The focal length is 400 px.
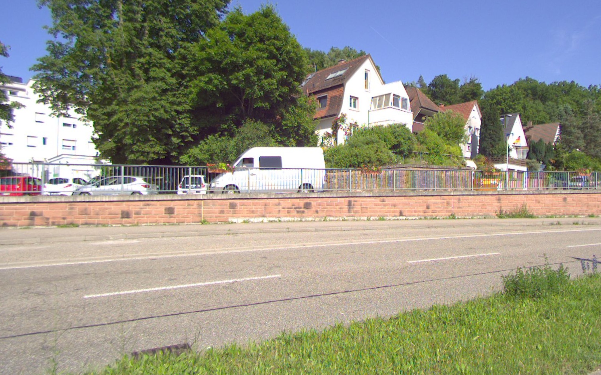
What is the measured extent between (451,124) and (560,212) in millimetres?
14681

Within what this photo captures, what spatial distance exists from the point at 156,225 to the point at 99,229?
1736mm

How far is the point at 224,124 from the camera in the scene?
94.8 feet

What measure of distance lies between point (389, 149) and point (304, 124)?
7.07 metres

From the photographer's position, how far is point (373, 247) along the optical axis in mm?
9659

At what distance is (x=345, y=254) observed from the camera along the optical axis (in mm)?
8605

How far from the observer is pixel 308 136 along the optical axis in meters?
30.6

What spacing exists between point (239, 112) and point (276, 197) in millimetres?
15098

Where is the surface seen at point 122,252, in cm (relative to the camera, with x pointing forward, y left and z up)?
(876, 385, -135)

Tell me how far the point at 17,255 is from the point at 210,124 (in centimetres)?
2736

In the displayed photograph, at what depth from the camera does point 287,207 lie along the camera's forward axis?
54.4ft

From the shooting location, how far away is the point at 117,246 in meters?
9.50

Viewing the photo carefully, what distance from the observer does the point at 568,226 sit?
1594 cm

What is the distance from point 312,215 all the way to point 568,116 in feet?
237

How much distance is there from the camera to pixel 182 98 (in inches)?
1137

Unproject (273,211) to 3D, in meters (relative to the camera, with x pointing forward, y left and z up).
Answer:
(16.33, 1.11, -0.96)

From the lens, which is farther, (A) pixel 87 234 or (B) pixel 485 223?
(B) pixel 485 223

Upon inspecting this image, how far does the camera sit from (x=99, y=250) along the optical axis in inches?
347

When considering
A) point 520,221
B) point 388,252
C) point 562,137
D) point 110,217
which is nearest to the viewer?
point 388,252

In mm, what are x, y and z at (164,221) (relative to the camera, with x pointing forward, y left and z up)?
(14456, 4885, -1168)

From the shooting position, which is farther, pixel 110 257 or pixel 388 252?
pixel 388 252

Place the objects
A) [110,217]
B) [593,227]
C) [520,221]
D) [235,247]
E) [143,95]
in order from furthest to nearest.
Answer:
1. [143,95]
2. [520,221]
3. [593,227]
4. [110,217]
5. [235,247]
